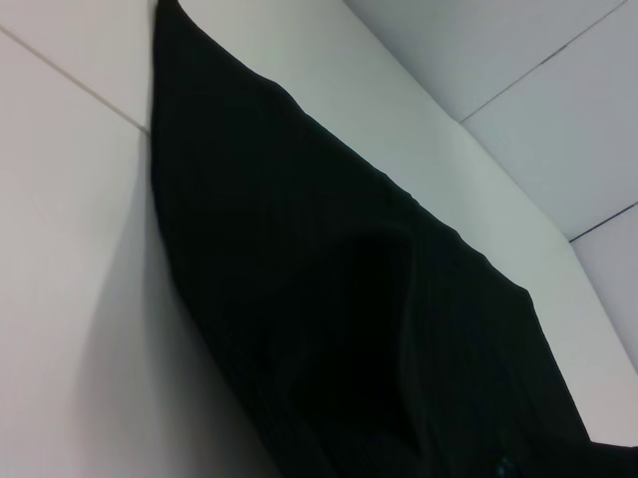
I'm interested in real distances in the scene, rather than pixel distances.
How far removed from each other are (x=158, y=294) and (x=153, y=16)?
8.49 inches

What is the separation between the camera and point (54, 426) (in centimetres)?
19.3

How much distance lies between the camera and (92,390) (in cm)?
21.1

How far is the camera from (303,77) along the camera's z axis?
54.7 centimetres

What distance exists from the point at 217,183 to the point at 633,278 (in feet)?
3.186

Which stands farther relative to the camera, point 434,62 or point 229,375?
point 434,62

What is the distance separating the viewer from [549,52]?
3.002 ft

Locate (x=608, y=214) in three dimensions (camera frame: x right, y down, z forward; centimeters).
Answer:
(55.6, -5.3, 115.2)

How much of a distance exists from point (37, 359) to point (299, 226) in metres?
0.185

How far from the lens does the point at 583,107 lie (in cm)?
98.7

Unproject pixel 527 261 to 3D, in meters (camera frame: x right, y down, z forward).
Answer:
(0.291, 0.025, 0.825)

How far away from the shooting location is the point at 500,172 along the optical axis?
1030 mm

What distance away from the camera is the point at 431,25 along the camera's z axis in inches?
34.27

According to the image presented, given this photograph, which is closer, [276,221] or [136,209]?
[136,209]

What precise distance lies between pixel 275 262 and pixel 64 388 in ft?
0.453

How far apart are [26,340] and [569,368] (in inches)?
24.97

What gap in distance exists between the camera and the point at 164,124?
0.328m

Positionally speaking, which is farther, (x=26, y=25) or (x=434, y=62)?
(x=434, y=62)

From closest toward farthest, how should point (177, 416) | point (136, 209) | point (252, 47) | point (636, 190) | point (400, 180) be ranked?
point (177, 416)
point (136, 209)
point (252, 47)
point (400, 180)
point (636, 190)

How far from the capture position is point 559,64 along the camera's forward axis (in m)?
0.930

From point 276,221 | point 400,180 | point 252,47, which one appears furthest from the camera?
point 400,180

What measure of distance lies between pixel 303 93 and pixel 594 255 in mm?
836

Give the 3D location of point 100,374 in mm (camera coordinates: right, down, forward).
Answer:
(-75, 47, 217)
